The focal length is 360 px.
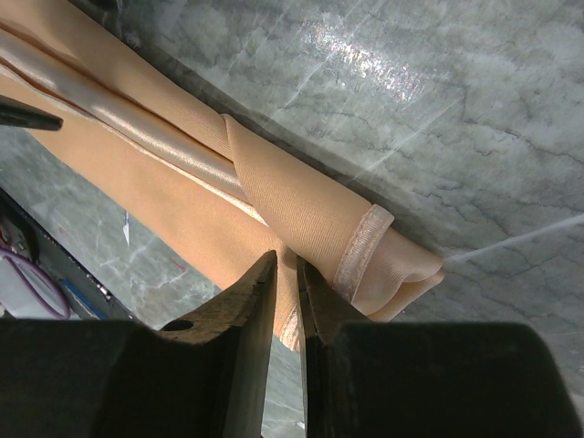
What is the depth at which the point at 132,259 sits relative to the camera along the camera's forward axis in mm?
264

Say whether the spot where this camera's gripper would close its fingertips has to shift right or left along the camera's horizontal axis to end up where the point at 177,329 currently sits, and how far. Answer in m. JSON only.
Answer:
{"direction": "left", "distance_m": 0.019}

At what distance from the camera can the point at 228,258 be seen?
0.163 metres

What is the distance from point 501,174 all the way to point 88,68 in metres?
0.160

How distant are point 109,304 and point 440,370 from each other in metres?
0.378

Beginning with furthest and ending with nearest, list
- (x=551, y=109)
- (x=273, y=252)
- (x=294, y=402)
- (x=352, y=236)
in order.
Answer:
(x=294, y=402), (x=273, y=252), (x=352, y=236), (x=551, y=109)

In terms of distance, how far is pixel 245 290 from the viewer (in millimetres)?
100

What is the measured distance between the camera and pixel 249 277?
0.369 feet

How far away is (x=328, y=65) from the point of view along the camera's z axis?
0.108 meters

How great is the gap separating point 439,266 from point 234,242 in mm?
85

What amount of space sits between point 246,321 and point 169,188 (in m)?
0.108

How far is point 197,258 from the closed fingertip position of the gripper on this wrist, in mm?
51

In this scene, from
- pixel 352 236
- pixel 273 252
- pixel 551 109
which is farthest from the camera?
pixel 273 252

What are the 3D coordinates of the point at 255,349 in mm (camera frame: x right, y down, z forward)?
(-11, 33, 91)

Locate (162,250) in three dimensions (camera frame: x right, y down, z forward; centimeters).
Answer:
(-8.7, 2.1, 23.0)

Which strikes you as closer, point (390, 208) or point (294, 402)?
point (390, 208)

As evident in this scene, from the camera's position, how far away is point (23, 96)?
0.596ft

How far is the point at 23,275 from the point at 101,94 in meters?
0.468

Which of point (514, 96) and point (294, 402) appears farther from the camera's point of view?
point (294, 402)

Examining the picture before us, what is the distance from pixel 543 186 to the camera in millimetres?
92

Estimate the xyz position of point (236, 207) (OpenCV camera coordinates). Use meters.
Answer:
(-0.026, -0.004, 0.149)

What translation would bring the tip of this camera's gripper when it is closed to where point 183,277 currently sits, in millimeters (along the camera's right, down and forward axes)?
(-69, 21, 82)

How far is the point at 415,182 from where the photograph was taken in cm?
11.1

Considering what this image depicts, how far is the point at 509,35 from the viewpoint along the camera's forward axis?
0.081m

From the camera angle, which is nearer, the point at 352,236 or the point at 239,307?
the point at 239,307

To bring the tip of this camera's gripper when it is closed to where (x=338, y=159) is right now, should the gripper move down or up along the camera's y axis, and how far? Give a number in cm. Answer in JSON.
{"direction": "up", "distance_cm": 3.8}
